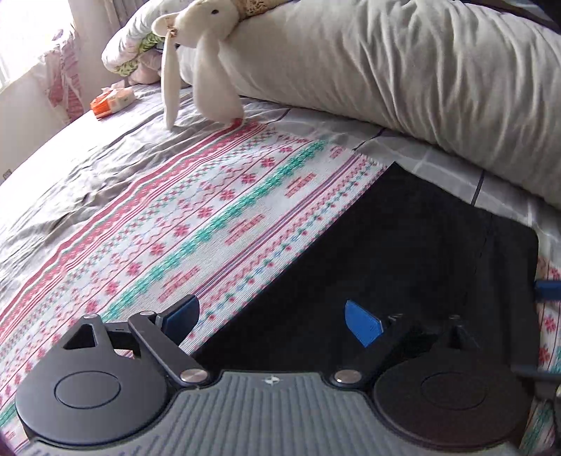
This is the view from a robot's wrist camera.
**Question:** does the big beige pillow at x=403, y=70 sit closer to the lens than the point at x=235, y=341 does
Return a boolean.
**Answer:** False

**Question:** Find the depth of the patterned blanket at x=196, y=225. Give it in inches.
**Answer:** About 8.3 inches from the camera.

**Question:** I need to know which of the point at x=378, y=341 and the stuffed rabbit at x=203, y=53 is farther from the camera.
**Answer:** The more distant is the stuffed rabbit at x=203, y=53.

